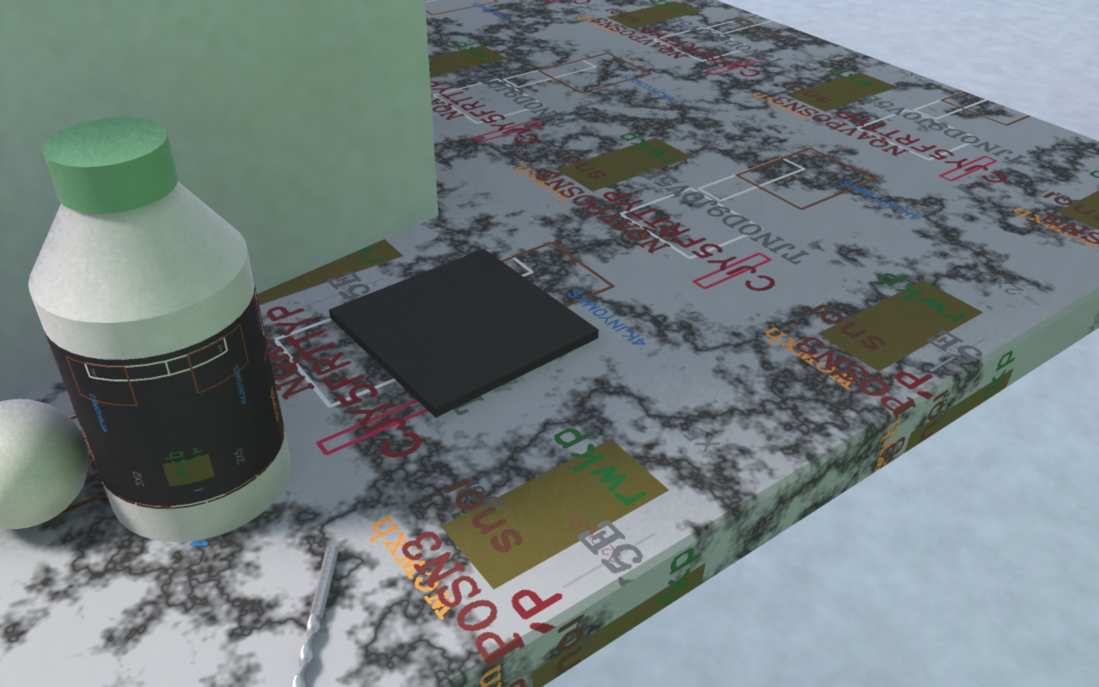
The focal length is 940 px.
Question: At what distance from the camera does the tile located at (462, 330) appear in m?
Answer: 0.376 m

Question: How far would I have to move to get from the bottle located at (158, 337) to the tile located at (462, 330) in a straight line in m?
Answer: 0.146 m

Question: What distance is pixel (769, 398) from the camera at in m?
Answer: 0.352 m

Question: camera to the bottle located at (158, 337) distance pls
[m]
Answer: 0.247 m

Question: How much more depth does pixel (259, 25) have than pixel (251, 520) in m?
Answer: 0.048 m

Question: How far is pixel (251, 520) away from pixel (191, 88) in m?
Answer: 0.159 m

